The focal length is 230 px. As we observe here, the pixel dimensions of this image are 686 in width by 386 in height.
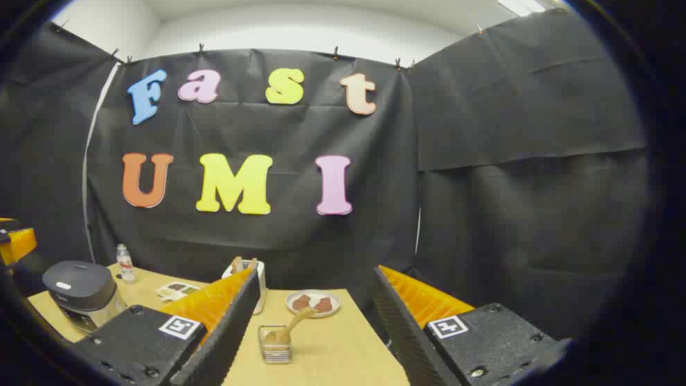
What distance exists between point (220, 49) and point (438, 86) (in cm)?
132.9

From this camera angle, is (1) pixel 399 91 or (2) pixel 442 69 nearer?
(2) pixel 442 69

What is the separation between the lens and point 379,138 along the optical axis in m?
1.139

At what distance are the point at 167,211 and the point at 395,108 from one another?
137.7cm

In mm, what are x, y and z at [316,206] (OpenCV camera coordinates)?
(-122, 72, 1027)

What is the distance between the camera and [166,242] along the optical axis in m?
0.801

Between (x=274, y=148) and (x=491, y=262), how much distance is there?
1.148m

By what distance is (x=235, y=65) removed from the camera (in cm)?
96.9

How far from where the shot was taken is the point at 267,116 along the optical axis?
3.367 ft

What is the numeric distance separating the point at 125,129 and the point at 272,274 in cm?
119.3

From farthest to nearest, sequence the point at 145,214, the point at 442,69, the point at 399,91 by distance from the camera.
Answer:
the point at 399,91
the point at 442,69
the point at 145,214

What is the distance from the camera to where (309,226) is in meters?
1.010

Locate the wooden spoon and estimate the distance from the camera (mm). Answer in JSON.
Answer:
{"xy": [295, 324], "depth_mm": 440}

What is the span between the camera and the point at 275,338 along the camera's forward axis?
420mm

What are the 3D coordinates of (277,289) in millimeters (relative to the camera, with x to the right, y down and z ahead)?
(-300, 535, 955)

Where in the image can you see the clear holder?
[275, 350]

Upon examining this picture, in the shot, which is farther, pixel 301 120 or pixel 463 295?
pixel 301 120

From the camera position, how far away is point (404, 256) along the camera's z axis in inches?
44.47

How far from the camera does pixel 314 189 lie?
103.4cm
